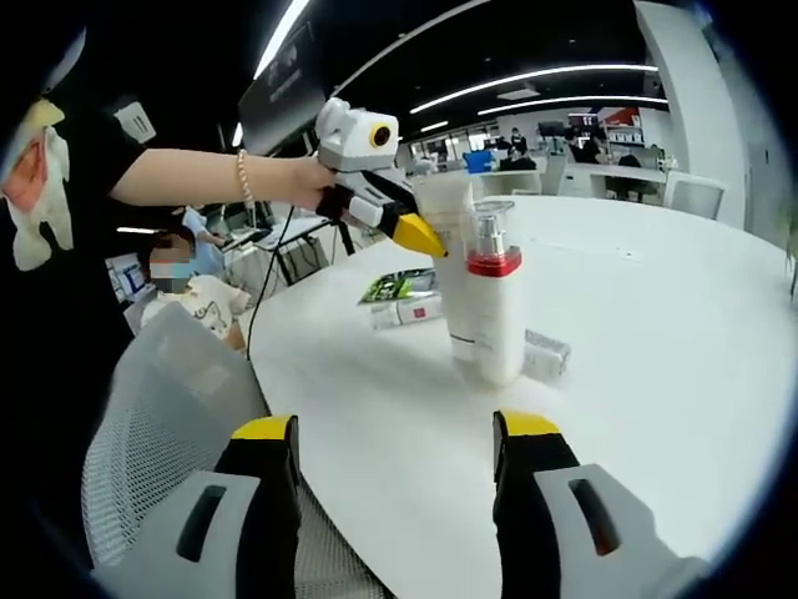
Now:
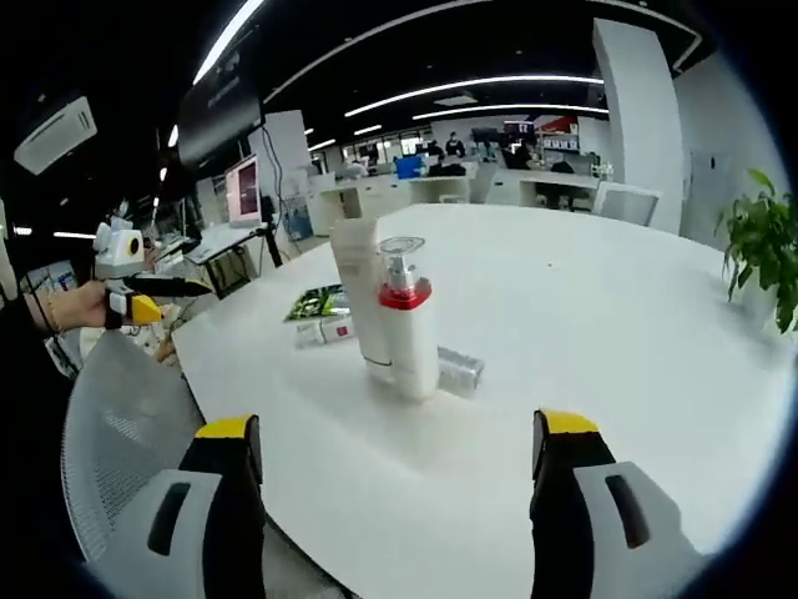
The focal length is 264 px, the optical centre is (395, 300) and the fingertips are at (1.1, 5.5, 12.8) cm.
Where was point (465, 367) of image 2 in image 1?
[551, 350]
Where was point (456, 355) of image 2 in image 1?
[543, 338]
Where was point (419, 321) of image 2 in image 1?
[508, 291]
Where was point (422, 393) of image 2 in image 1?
[505, 377]
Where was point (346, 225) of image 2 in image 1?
[436, 185]
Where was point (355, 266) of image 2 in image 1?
[446, 231]
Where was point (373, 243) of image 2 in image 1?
[465, 203]
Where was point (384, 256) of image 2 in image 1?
[475, 218]
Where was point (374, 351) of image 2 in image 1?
[459, 325]
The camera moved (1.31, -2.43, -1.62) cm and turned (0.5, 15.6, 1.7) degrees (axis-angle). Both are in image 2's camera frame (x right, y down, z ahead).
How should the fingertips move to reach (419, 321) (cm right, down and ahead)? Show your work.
In image 1: (508, 291)
Lens distortion: small
Without the rotation = (508, 291) rotated by (-0.5, -15.6, -1.7) degrees = (430, 292)
Disparity in y = 292 - 321 = -29 px
Pixels from centre = 292 - 300 = -8 px
Depth = (focal length · move down - pixels from centre · move ahead) / disparity = (264 · (-2.43) - (-8) · (-1.62)) / (-29) = (-641.52 - 12.96) / (-29) = -654.48 / (-29) = 22.6 cm
Right of the camera = (x - centre x) · depth / focal length = (419 - 395) · 22.6 / 264 = 2.1 cm
Down from the camera = (y - centre y) · depth / focal length = (321 - 300) · 22.6 / 264 = 1.8 cm
From the fingertips = (right, down, depth) - fingertips = (2.1, 1.8, 22.6) - (1.1, 5.5, 12.8) = (1.0, -3.7, 9.8) cm
Would closing now pinch that exact spot? no
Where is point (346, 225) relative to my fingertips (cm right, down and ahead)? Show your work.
In image 1: (436, 185)
Lens distortion: too large to triangulate
Estimated depth ≈ 22.4 cm
Right of the camera ≈ -4.4 cm
Down from the camera ≈ -6.6 cm
From the fingertips = (right, down, depth) - fingertips = (-4.4, -6.6, 22.4) - (1.1, 5.5, 12.8) = (-5.5, -12.1, 9.6) cm
Would closing now pinch that exact spot? no
